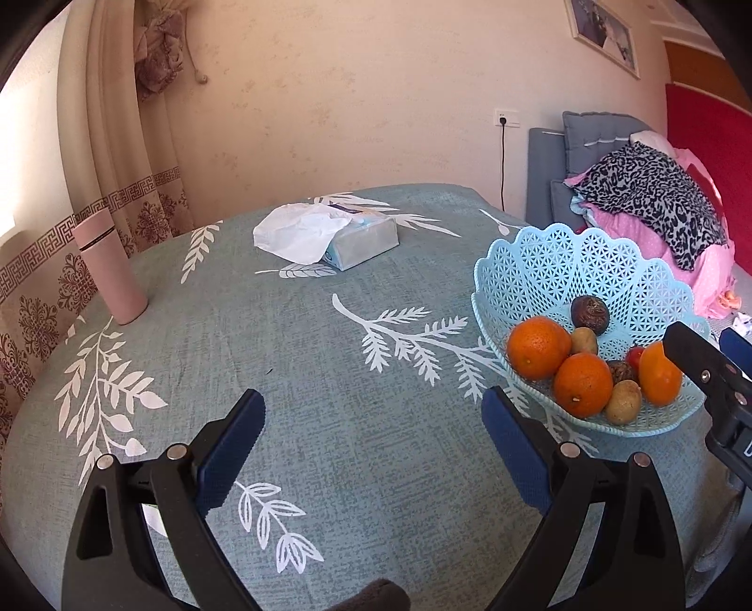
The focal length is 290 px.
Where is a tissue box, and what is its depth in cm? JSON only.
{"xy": [353, 245], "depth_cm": 32.5}
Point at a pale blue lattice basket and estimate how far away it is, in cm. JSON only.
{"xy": [531, 277], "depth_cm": 24.4}
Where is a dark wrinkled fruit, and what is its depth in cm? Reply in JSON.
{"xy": [588, 310], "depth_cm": 19.4}
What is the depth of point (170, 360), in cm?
23.8
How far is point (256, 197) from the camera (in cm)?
107.7
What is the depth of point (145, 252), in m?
0.442
